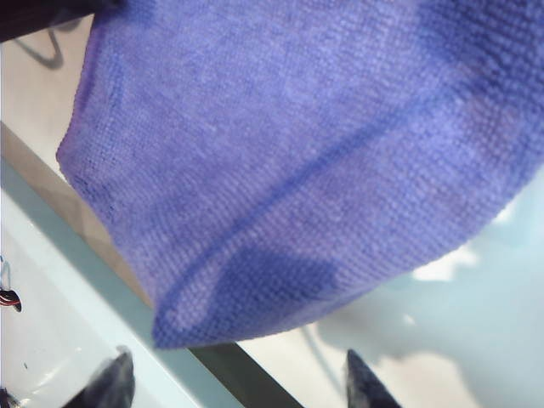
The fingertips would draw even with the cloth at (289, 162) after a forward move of 5.5 centimeters.
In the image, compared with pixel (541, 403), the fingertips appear higher.
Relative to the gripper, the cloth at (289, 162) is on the right.
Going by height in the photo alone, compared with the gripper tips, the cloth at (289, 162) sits higher.
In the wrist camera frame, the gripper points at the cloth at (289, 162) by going up.
